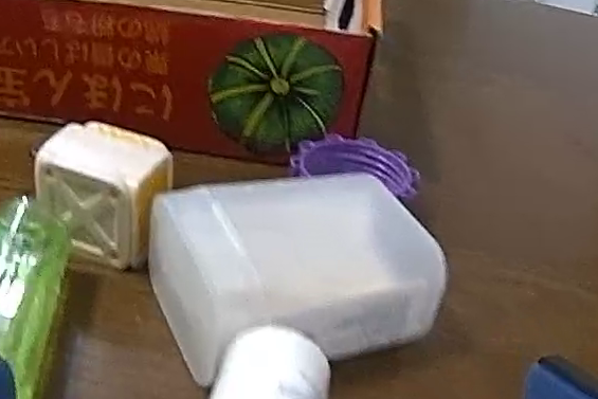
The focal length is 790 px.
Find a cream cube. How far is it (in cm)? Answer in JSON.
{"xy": [102, 192], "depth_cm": 27.3}
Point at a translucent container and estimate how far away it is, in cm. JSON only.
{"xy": [303, 271], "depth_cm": 23.5}
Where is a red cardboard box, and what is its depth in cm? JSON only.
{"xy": [59, 70], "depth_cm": 34.8}
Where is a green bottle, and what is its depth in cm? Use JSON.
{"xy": [6, 303], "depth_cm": 22.2}
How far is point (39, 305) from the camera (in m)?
0.234
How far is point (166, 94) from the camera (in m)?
0.351
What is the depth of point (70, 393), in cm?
23.4
